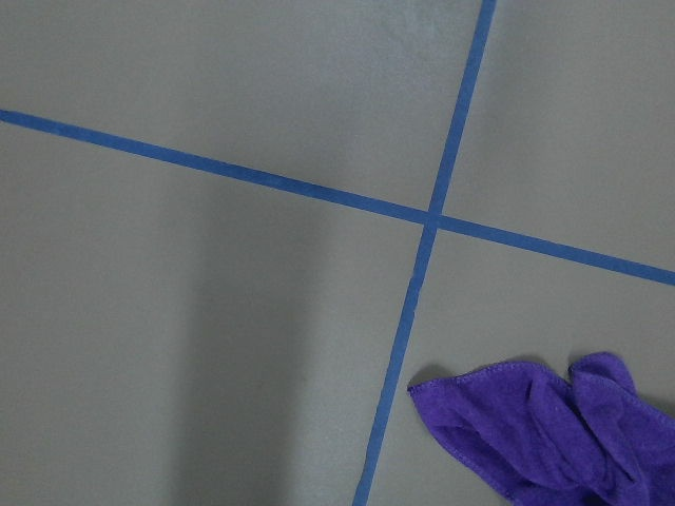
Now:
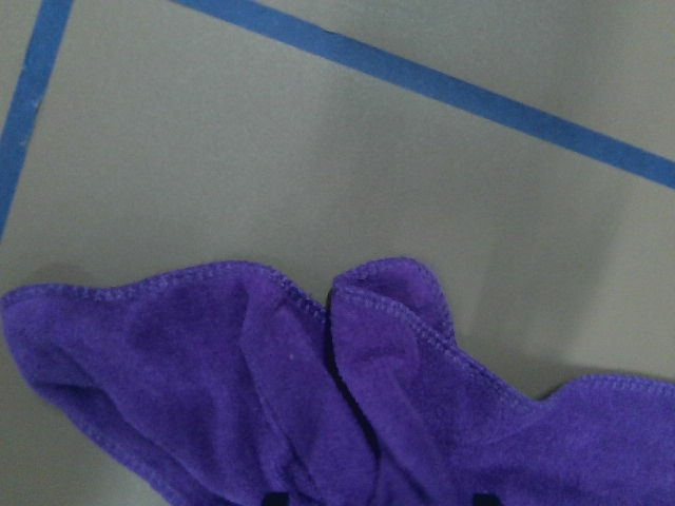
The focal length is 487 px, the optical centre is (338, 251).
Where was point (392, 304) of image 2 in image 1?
[606, 380]
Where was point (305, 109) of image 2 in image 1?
[545, 281]
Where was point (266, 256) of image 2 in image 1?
[530, 356]
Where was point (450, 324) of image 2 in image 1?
[633, 387]
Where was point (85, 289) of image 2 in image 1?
[449, 378]
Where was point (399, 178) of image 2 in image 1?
[596, 312]
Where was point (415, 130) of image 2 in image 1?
[603, 286]
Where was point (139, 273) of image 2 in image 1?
[468, 368]
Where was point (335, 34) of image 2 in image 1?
[558, 244]
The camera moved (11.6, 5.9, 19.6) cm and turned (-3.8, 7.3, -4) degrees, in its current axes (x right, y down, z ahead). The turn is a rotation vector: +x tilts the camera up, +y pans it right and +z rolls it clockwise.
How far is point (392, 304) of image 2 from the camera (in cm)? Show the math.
Same point in image 1: (606, 380)
Lens distortion: small
With the camera's turn undone = (606, 380) rotated by (3.8, -7.3, 4) degrees = (519, 355)
Disparity in x = 519 - 392 = 127 px
Pixels from centre = 519 - 338 = 181 px
Depth = (focal length * move right - pixels from centre * move ahead) / disparity = (487 * 11.6 - 181 * 19.6) / 127 = (5649.2 - 3547.6) / 127 = 2101.6 / 127 = 16.5 cm
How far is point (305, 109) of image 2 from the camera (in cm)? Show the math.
Same point in image 1: (545, 281)
Lens distortion: small
With the camera's turn undone = (545, 281) rotated by (3.8, -7.3, 4) degrees = (473, 260)
Disparity in x = 473 - 305 = 168 px
Pixels from centre = 473 - 338 = 135 px
Depth = (focal length * move right - pixels from centre * move ahead) / disparity = (487 * 11.6 - 135 * 19.6) / 168 = (5649.2 - 2646) / 168 = 3003.2 / 168 = 17.9 cm
